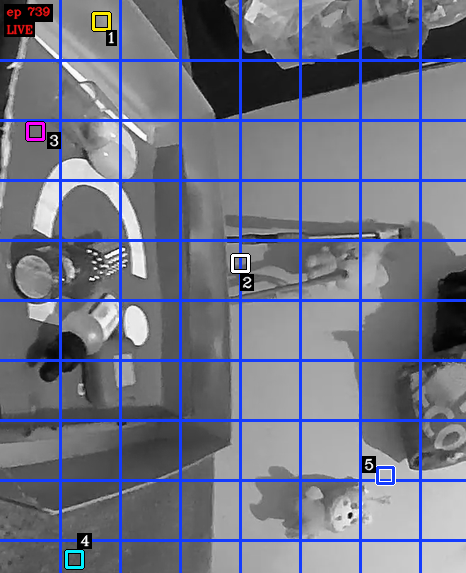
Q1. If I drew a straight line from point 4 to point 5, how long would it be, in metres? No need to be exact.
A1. About 1.20 m.

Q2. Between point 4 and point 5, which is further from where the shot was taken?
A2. Point 5.

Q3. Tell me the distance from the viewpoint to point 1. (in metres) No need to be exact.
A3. About 0.27 m.

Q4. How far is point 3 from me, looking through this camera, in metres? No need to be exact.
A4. About 0.25 m.

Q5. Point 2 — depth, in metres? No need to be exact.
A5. About 1.51 m.

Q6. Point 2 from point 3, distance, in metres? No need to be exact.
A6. About 1.27 m.

